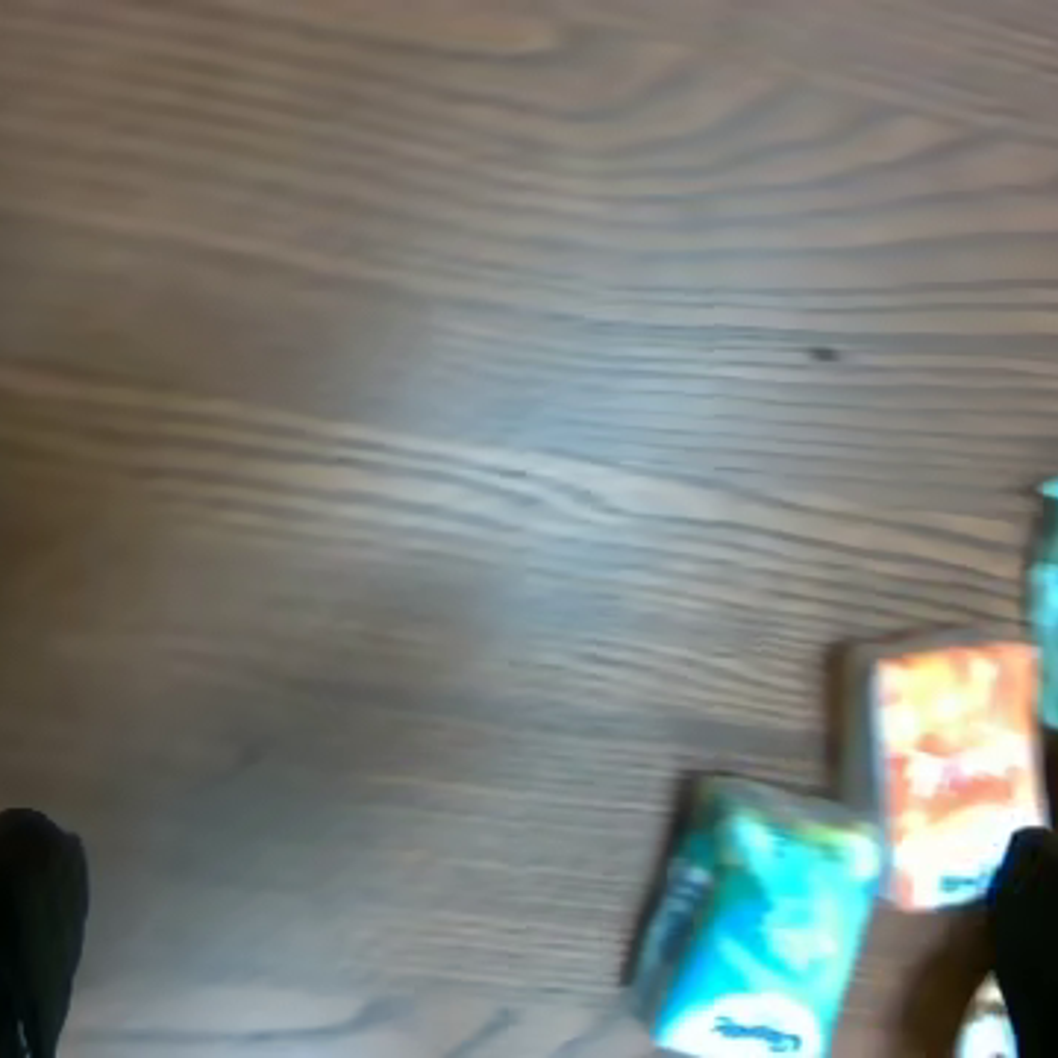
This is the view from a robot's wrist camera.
1. Sanity check: how long is the orange packet at pixel x=953, y=771 really?
3.0 in.
2. The teal packet at pixel x=765, y=927 from the orange packet at pixel x=953, y=771, distance?
2.8 in.
3. how far away is the teal packet at pixel x=765, y=927 from the camera in this shot
10.1 in.
